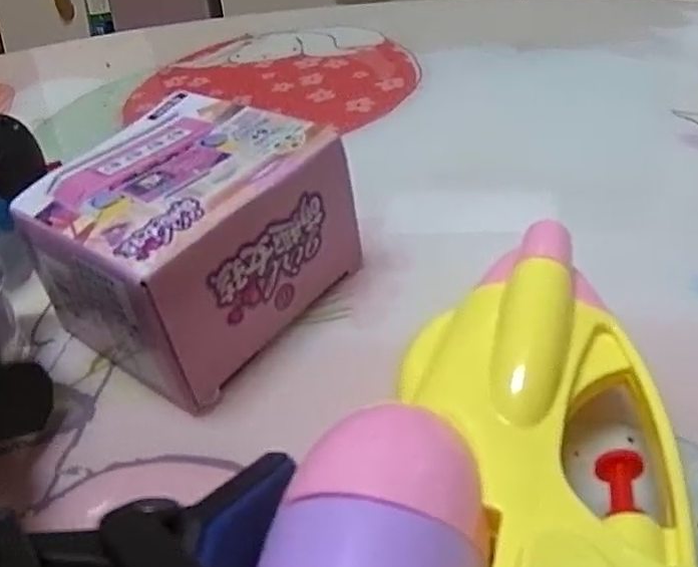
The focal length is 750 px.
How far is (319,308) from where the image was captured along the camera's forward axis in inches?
8.40

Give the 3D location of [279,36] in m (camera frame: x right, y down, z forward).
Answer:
(-0.041, -0.131, 0.387)

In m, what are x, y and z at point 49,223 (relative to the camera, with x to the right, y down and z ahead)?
(-0.080, -0.016, 0.186)

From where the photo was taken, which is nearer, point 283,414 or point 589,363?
point 589,363

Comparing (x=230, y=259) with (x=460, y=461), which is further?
(x=230, y=259)

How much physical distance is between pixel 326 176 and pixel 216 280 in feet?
0.141

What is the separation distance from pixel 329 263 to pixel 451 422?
104 mm

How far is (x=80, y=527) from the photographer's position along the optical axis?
0.166m

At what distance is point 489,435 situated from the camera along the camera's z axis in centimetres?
11.4

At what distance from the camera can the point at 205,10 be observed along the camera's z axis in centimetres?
128.9

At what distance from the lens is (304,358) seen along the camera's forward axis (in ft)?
0.653

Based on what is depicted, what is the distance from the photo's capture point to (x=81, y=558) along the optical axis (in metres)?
0.084

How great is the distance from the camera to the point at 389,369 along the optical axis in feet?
0.624

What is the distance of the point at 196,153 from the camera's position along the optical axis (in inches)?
7.92

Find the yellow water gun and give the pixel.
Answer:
(564, 440)

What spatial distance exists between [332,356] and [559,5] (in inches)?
10.61

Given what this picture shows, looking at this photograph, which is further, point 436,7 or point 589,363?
point 436,7

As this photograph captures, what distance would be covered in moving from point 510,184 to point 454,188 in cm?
1.9
